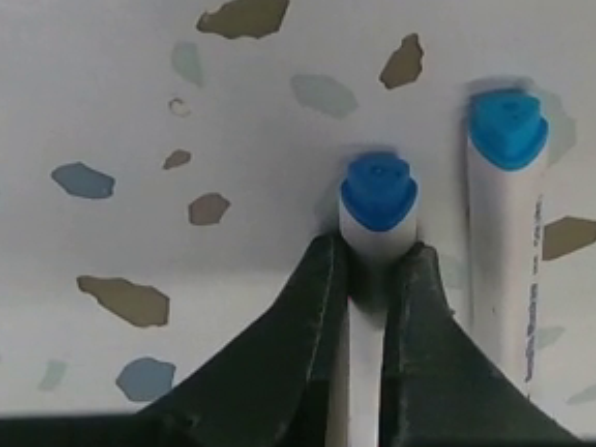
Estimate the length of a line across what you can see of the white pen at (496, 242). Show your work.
Physical size ≈ 1.3 cm
Edges: (470, 242), (541, 242)
Apparent size = 541 - 470 = 71 px
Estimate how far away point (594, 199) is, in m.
0.151
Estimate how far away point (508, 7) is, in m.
0.122
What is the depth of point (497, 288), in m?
0.153
